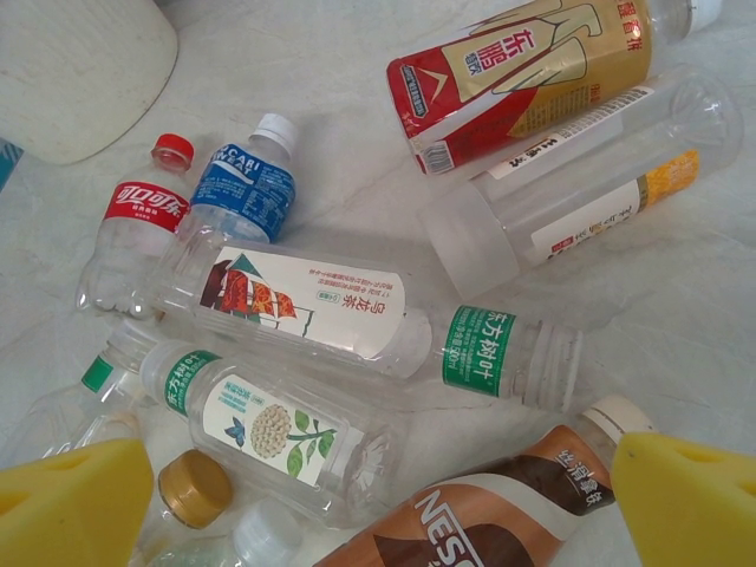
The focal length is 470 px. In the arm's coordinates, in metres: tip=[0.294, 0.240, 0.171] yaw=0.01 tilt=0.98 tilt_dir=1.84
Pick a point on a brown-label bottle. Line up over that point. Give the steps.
Brown-label bottle: pixel (473, 520)
Spot straight below the gripper: (477, 492)
Offset right in the image: about -0.002 m
Offset up in the image: about -0.011 m
Image right, in the arm's axes = (cos(yaw), sin(yaw)) = (cos(0.01), sin(0.01)) = (1.000, 0.010)
Image up, in the arm's axes = (-sin(yaw), cos(yaw)) = (-0.010, 1.000)
Move = offset right * image right + offset up * image up = -0.002 * (1.000, 0.010) + (-0.011) * (-0.010, 1.000) = (-0.002, -0.011) m
New position = tip + move = (0.294, 0.240) + (-0.002, -0.011) = (0.292, 0.229) m
Distance to move = sqrt((-0.002)^2 + (-0.011)^2) = 0.011 m
Lined up before moving (within 0.02 m)? 0.011 < 0.02, so yes
